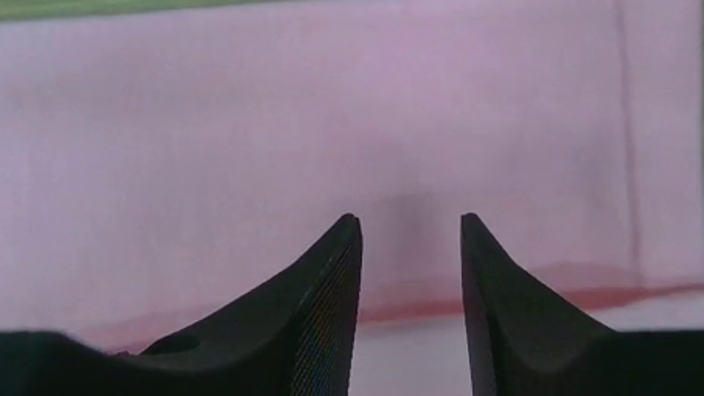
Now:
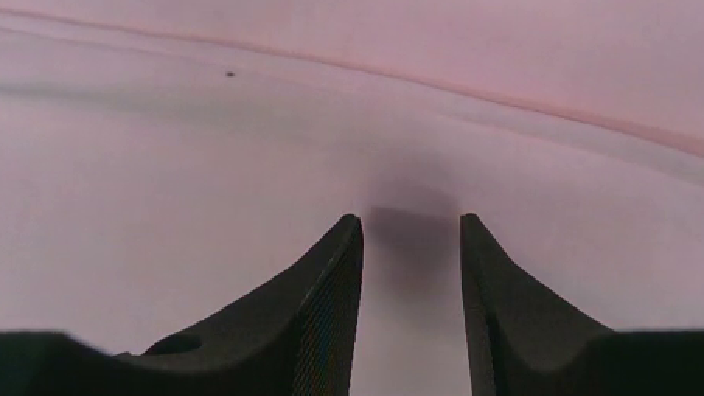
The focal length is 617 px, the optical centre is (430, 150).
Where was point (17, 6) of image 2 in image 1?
out of view
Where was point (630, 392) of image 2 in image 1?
on the gripper
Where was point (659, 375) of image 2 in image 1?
on the gripper
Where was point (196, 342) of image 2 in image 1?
on the gripper
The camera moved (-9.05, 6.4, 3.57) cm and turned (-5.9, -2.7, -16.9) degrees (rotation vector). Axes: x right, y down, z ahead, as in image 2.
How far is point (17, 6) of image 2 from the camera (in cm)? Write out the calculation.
Same point in image 1: out of view, so can't triangulate
Depth ≈ 15.2 cm
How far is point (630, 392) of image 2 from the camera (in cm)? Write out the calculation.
Same point in image 1: it moves with the camera, so can't triangulate
Depth ≈ 3.4 cm
